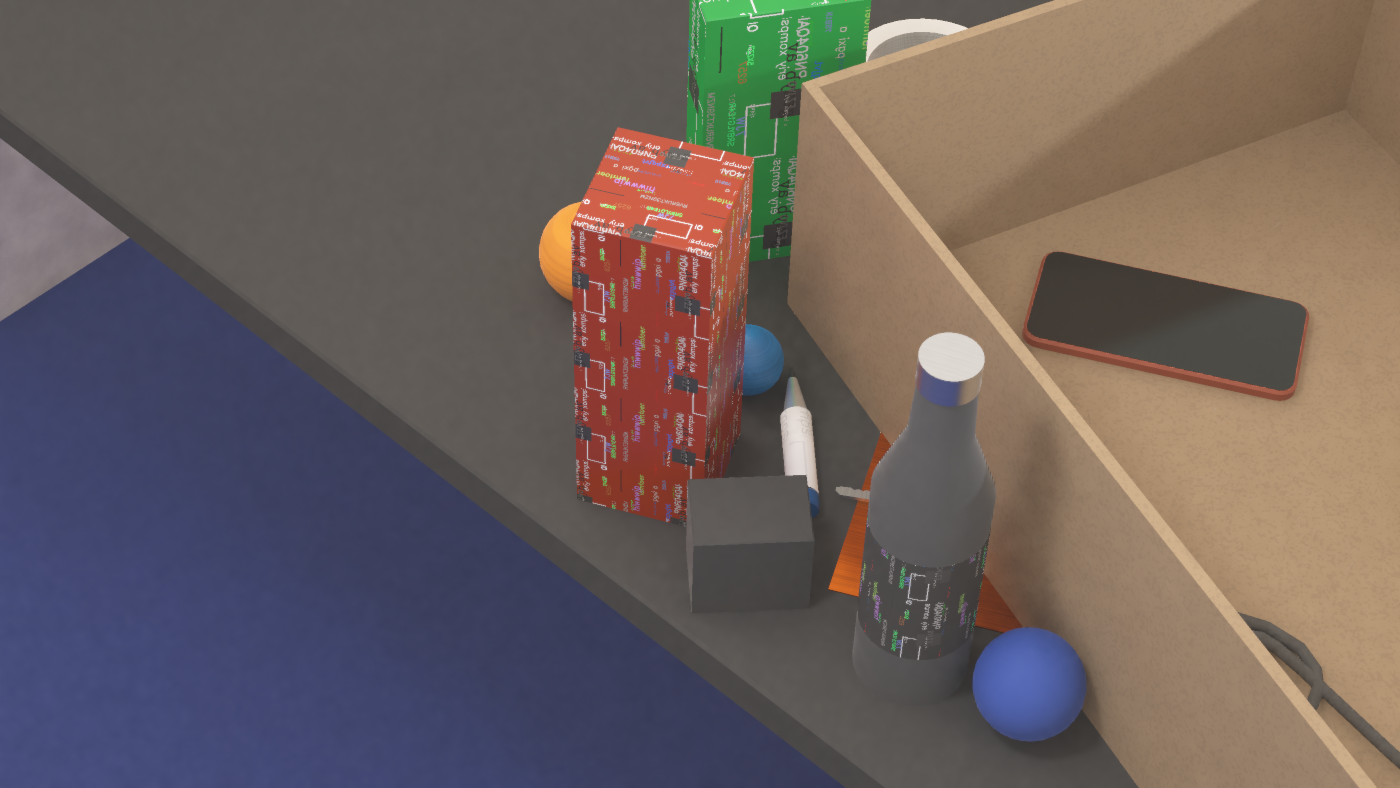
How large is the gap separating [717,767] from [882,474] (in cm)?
82.7

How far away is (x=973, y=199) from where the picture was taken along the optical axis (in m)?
1.518

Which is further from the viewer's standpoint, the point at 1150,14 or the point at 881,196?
the point at 1150,14

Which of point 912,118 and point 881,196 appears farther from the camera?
point 912,118

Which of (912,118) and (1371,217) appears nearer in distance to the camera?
(912,118)

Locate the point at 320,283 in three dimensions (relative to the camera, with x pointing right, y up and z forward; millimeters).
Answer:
(-221, 64, 1518)

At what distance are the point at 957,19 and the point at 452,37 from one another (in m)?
0.326

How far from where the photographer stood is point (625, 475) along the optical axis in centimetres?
138.5

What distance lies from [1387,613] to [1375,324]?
211 mm

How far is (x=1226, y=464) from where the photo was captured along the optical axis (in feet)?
4.713

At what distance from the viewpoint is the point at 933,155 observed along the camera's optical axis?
1.473 m

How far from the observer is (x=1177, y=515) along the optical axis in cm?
141.2

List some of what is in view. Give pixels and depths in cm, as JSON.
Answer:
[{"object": "bottle", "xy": [927, 536], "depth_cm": 122.5}, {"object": "phone", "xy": [1167, 325], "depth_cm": 149.5}]

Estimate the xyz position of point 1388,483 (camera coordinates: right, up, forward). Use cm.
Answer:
(37.8, -4.9, 143.0)

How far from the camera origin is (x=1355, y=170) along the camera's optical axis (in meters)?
1.596

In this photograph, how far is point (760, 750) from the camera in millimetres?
2030

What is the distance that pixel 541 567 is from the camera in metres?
2.145

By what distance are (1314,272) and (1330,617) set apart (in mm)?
256
